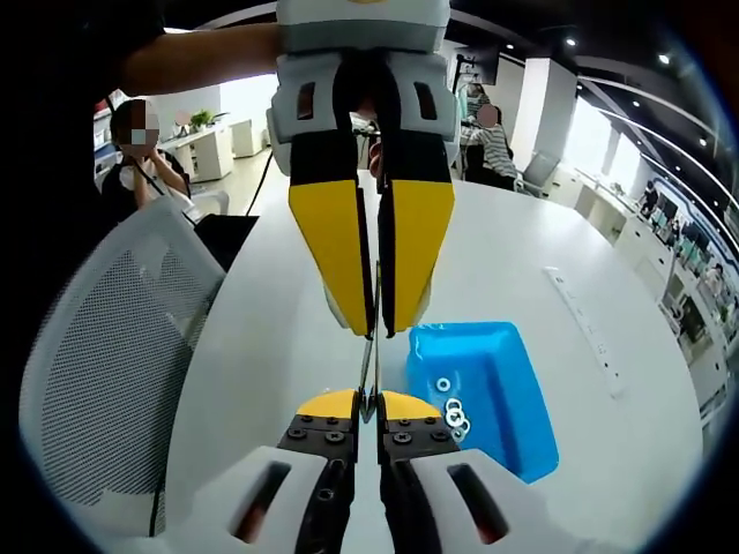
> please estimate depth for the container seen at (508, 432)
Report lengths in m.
I'd estimate 0.186 m.
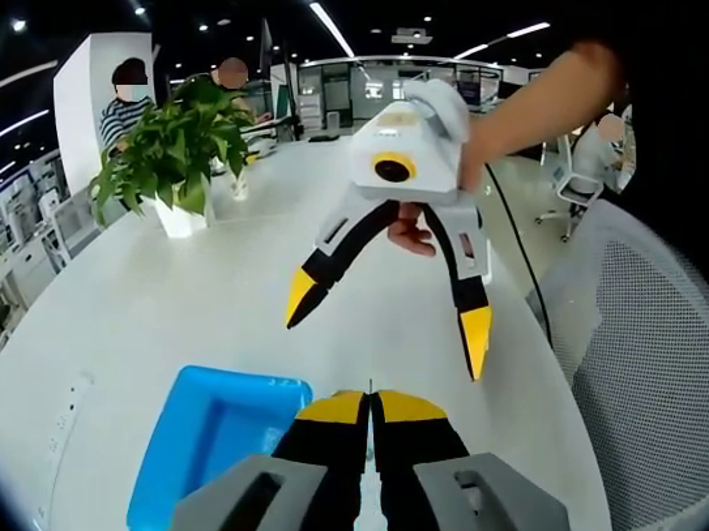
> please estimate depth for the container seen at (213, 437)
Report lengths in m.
I'd estimate 0.187 m.
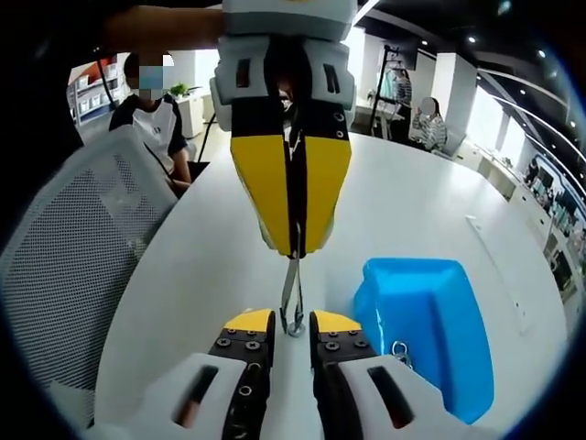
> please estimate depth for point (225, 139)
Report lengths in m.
I'd estimate 2.554 m.
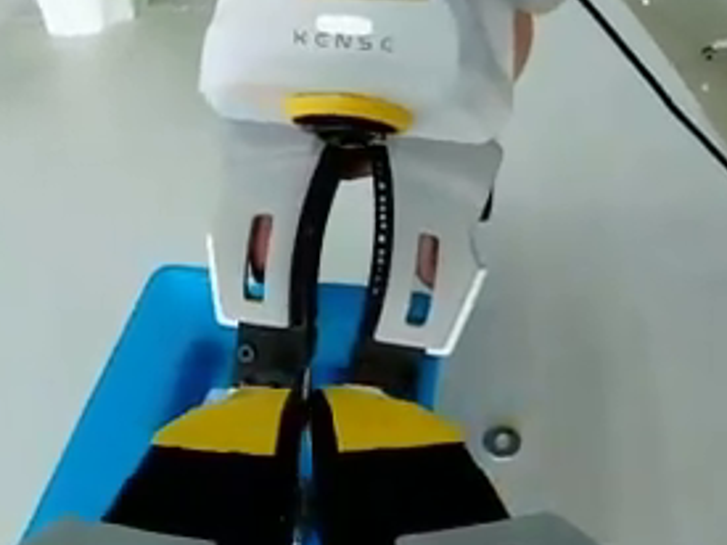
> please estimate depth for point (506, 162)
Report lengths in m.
I'd estimate 0.361 m.
